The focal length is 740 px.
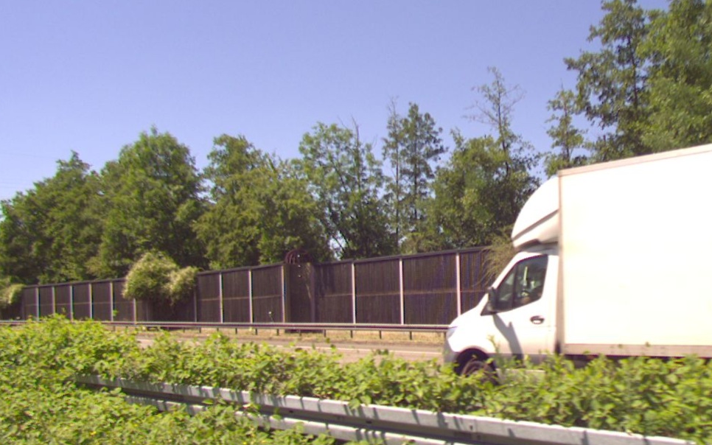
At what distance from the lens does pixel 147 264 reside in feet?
172

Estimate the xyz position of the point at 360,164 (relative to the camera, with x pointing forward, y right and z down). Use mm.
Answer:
(43780, 341, -3227)

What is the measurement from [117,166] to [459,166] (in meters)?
39.0

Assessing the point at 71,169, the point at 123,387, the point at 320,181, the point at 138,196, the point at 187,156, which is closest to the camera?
the point at 123,387

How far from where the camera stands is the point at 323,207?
137 feet

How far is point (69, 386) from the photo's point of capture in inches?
353

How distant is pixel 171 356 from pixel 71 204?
63.7m

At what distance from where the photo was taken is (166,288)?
5103cm

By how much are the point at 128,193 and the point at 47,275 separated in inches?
998

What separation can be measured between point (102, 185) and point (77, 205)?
9.97ft

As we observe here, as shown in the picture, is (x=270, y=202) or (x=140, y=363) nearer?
(x=140, y=363)

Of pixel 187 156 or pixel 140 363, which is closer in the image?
pixel 140 363

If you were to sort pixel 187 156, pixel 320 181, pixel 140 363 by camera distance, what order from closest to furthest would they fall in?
1. pixel 140 363
2. pixel 320 181
3. pixel 187 156

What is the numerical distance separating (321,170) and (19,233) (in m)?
46.3

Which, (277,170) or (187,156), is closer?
(277,170)

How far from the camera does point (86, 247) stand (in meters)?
69.0

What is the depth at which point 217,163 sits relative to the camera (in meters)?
56.6

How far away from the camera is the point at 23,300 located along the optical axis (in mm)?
73958

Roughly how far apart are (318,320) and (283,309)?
6.36ft

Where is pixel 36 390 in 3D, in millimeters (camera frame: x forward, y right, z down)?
(10032, -4066, 2130)

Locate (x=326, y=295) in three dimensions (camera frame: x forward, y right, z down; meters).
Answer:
(39.81, -1.53, 3.79)

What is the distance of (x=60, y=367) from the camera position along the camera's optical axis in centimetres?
966

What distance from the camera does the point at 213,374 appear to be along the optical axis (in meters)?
7.36
